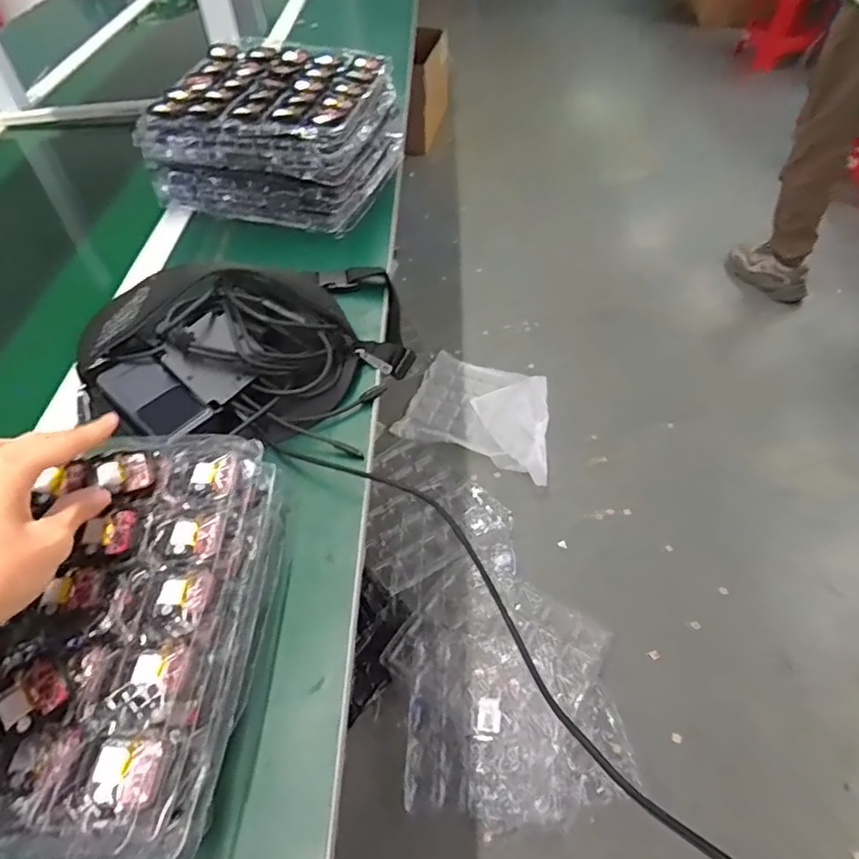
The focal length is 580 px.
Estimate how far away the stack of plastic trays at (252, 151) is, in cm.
85.7
